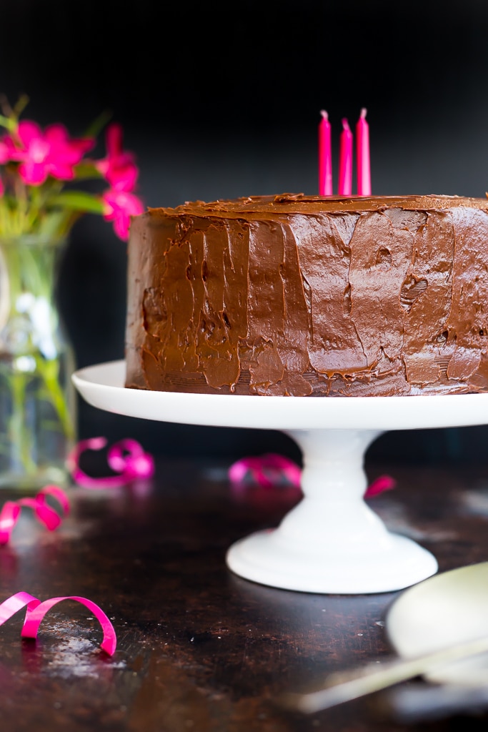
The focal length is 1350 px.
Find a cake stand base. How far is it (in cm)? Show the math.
Position in the image: (332, 529)
Edge pixels: (325, 429), (336, 592)
Span in pixels = √((336 - 325)² + (592 - 429)²) = 163 px
Actual span ≈ 8.0 cm
Distance = focal length · actual span / span in pixels = 1350 · 8.0 / 163 = 66.3 cm
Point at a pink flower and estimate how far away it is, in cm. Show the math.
Position in the image: (118, 161)
Edge pixels: (111, 124), (123, 189)
Span in pixels = √((123 - 111)² + (189 - 124)²) = 66 px
Actual span ≈ 4.0 cm
Distance = focal length · actual span / span in pixels = 1350 · 4.0 / 66 = 81.8 cm
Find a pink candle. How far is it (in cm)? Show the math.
Position in the image: (363, 154)
Edge pixels: (361, 109), (364, 194)
Span in pixels = √((364 - 361)² + (194 - 109)²) = 85 px
Actual span ≈ 4.2 cm
Distance = focal length · actual span / span in pixels = 1350 · 4.2 / 85 = 66.7 cm
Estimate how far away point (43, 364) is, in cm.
80.6
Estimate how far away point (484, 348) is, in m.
0.62
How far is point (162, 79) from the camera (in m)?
0.89
